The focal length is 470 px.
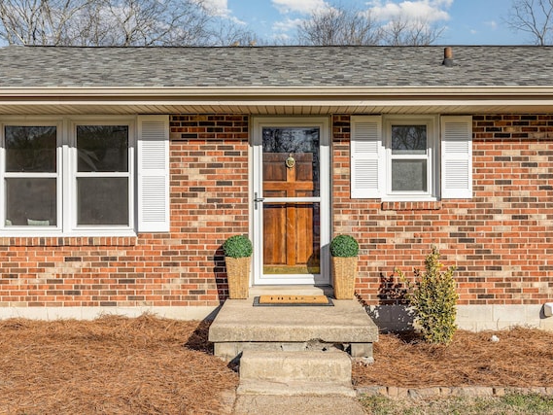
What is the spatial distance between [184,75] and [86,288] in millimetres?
2708

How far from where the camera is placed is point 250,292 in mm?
5432

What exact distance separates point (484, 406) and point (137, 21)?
2008cm

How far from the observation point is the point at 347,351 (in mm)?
4257

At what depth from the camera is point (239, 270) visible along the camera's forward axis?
5130 millimetres

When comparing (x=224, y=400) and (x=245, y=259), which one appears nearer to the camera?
(x=224, y=400)

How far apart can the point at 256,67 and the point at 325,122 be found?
3.88 feet

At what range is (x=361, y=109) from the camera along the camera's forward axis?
5.25 metres

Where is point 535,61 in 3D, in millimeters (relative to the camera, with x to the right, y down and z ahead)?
(3445, -1935, 6152)

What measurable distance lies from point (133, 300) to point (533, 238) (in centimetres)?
466

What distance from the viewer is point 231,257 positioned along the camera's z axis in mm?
5133

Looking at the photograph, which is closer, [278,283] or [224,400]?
[224,400]

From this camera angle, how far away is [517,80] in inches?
202

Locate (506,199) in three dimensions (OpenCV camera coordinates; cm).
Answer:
(266, -9, 537)

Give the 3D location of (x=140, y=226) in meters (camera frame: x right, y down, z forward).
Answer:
(-1.55, 0.22, 5.43)

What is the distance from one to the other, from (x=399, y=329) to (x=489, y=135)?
247 centimetres

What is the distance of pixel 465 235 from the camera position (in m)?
5.39

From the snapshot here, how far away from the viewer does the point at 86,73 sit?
5.60 metres

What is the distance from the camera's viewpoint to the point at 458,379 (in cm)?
389

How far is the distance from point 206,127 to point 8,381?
10.3 feet
